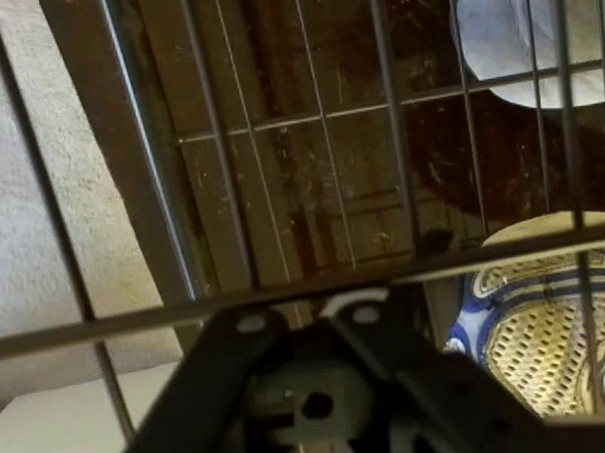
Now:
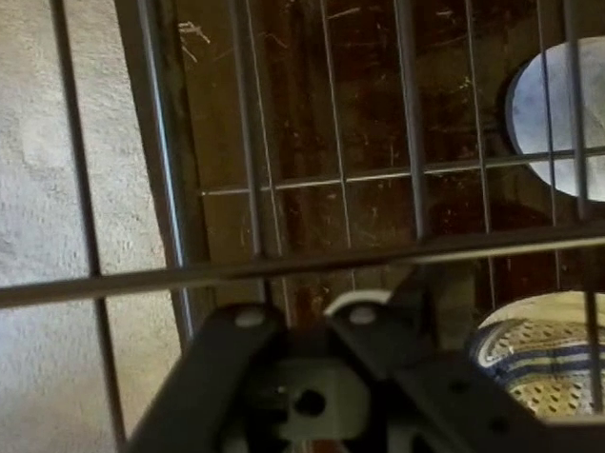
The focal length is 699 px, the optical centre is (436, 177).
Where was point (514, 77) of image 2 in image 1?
out of view
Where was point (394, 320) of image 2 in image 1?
on the gripper
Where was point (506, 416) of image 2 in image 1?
on the gripper
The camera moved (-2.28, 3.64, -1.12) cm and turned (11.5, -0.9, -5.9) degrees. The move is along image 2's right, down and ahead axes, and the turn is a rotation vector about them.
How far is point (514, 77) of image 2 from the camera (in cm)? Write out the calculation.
Match in image 1: out of view, so can't triangulate
Estimated depth: about 42.3 cm
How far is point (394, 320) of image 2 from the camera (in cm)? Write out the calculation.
Match in image 1: it moves with the camera, so can't triangulate
Estimated depth: about 11.9 cm
